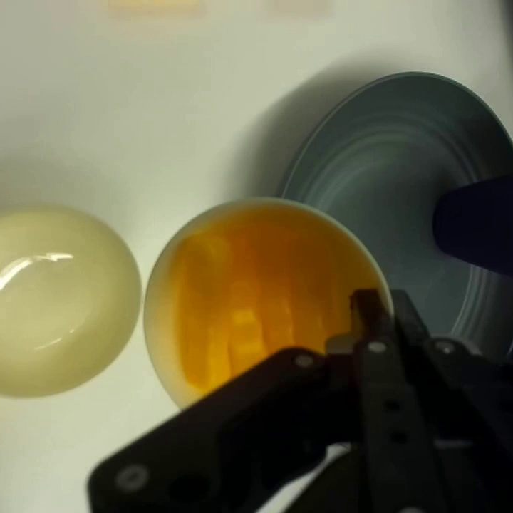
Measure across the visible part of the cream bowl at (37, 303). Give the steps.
Actual size ≈ 8.0 cm
Edge pixels: (17, 211), (47, 395)
Apparent size = √((47 - 17)² + (395 - 211)²) = 186 px
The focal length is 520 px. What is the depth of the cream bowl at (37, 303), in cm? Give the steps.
Distance from the camera = focal length · actual size / apparent size = 520 · 8.0 / 186 = 22.4 cm
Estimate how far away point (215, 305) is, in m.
0.174
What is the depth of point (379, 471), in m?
0.079
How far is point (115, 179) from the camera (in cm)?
26.5
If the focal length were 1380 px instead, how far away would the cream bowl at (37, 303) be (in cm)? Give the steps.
Distance from the camera = focal length · actual size / apparent size = 1380 · 8.0 / 186 = 59.4 cm
